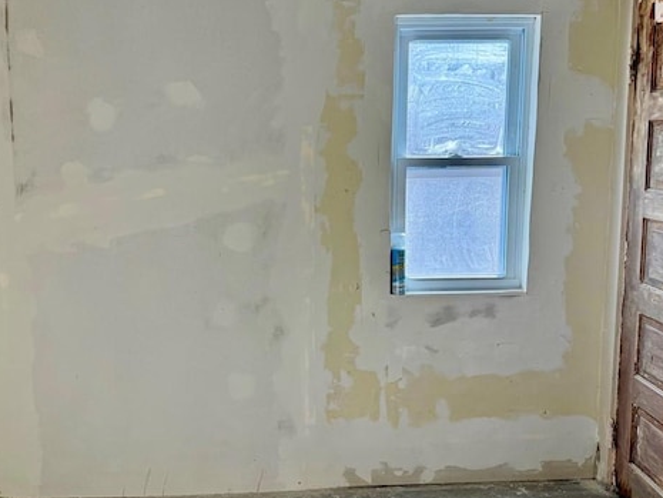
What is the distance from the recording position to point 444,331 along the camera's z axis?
2.58m

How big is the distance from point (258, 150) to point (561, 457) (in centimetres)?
194

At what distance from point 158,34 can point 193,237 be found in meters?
0.84

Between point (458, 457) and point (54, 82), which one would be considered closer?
point (54, 82)

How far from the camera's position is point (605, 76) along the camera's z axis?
8.02ft

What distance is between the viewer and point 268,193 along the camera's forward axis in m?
2.41

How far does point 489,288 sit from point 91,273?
5.67ft

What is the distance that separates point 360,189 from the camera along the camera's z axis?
243 centimetres

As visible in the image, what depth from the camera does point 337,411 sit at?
102 inches

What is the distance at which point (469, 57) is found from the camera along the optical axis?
96.4 inches

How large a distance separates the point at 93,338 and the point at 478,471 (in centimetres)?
182

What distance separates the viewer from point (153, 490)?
2.57 metres

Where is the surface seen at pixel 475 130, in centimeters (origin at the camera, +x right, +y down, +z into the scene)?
(62, -52, 250)

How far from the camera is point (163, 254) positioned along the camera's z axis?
241cm

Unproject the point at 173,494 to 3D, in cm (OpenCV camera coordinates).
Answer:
(-70, 108, 257)

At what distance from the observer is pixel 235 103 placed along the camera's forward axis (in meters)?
2.33

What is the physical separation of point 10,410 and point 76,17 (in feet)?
5.50

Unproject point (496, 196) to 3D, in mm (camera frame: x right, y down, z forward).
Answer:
(732, -236, 2567)

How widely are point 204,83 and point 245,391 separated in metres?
1.33

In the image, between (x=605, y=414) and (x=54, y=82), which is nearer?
(x=54, y=82)
